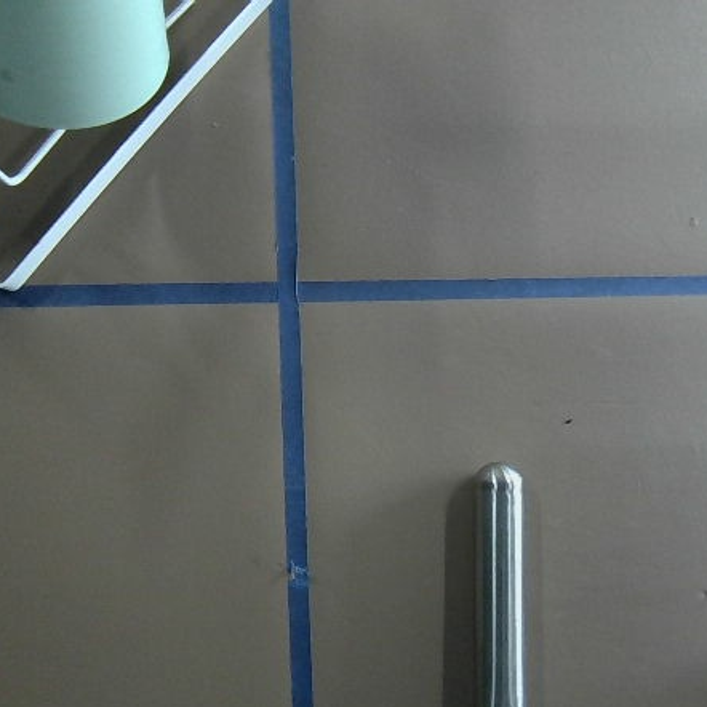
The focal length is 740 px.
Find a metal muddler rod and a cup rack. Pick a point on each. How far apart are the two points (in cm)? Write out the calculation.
Metal muddler rod: at (501, 618), depth ≈ 35.2 cm
Cup rack: at (3, 192), depth ≈ 33.3 cm
Offset in the image plane ≈ 29.9 cm
Depth offset = 35.2 − 33.3 = 1.9 cm
Distance = √(offset in the image plane² + depth offset²) = √(29.9² + 1.9²) = 30.0 cm
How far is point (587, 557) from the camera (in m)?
0.37
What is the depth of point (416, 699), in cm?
36.2
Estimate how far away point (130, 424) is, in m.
0.34
